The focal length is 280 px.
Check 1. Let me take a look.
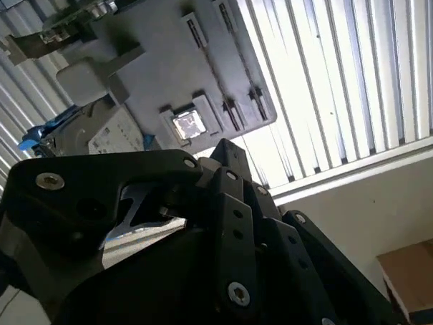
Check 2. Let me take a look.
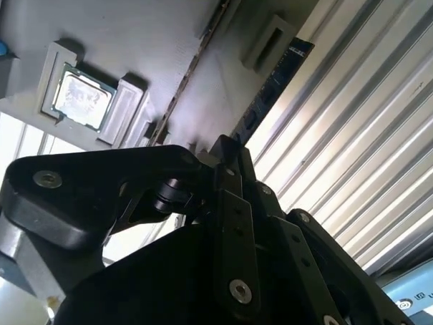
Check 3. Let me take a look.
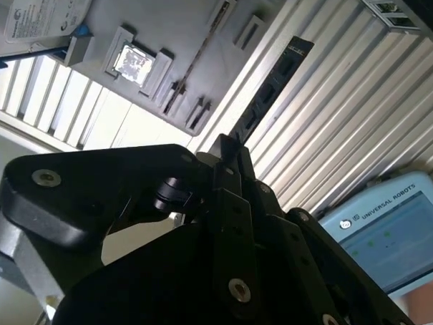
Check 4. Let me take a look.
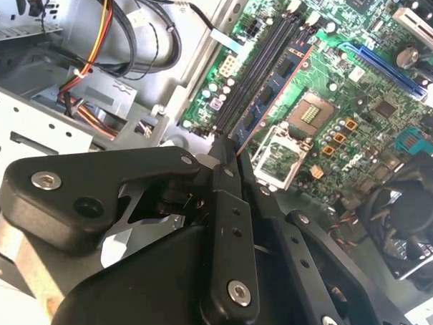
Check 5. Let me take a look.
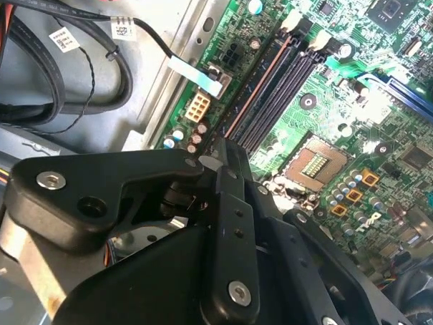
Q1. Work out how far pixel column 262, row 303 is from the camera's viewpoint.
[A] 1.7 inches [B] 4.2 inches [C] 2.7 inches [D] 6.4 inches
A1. C

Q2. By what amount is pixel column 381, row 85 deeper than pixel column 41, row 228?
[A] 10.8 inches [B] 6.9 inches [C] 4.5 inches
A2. C

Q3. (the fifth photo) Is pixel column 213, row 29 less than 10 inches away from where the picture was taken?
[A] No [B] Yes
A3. B

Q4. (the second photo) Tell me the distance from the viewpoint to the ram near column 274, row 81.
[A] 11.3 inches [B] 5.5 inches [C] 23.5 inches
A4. B

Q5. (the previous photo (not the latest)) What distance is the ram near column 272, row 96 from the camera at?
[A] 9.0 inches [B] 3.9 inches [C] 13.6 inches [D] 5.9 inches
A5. D

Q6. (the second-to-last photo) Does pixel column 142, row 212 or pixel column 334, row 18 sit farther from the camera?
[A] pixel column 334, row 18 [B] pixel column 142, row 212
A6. A

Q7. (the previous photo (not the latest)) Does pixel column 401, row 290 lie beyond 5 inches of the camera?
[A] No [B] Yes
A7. B

